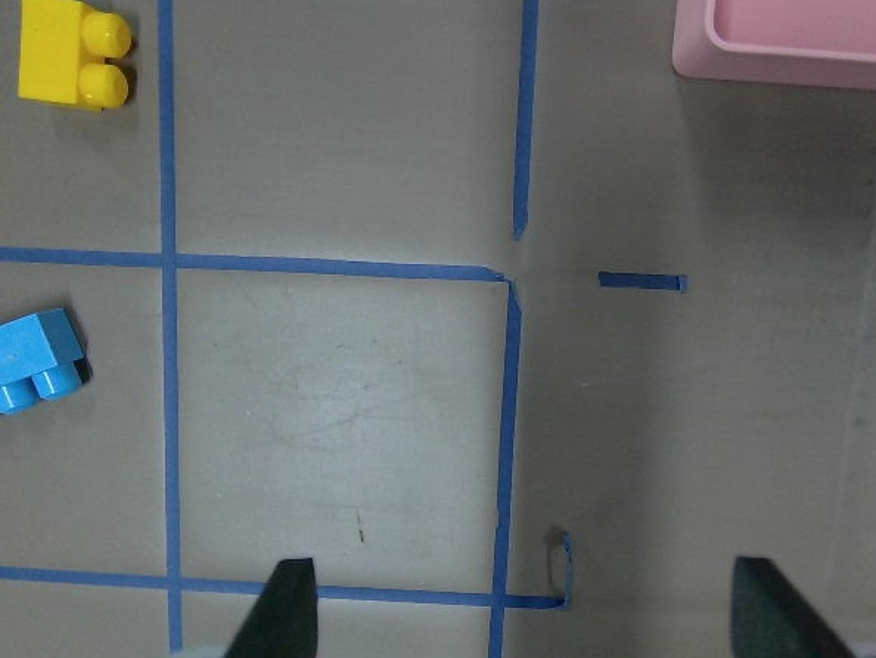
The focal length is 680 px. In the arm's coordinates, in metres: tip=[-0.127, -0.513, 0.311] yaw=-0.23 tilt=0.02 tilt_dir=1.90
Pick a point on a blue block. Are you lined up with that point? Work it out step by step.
Blue block: at (40, 348)
Where the gripper would land: (502, 362)
Gap right in the picture ≈ -0.306 m
Gap up in the picture ≈ 0.019 m
Picture right, in the arm's axes = (cos(yaw), sin(yaw)) = (cos(-0.23), sin(-0.23)) = (0.974, -0.228)
Picture up, in the arm's axes = (-sin(yaw), cos(yaw)) = (0.228, 0.974)
Move = gap right * picture right + gap up * picture up = -0.306 * (0.974, -0.228) + 0.019 * (0.228, 0.974) = (-0.294, 0.088) m
New position = tip + move = (-0.127, -0.513) + (-0.294, 0.088) = (-0.421, -0.425) m
Length of the move = sqrt((-0.294)^2 + 0.088^2) = 0.307 m
Lined up (within 0.02 m)? 0.307 >= 0.02, so no
